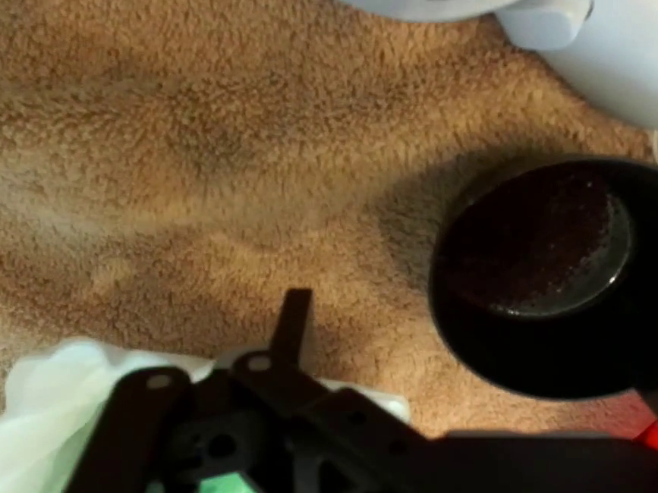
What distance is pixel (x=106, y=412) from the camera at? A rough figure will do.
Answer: 0.10 m
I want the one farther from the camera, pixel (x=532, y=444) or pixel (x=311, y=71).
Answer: Pixel (x=311, y=71)
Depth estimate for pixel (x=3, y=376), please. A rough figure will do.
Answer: 0.23 m
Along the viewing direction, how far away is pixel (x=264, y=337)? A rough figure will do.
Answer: 0.22 m
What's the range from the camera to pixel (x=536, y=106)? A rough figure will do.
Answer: 0.18 m
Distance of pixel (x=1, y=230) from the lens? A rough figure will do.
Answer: 0.20 m
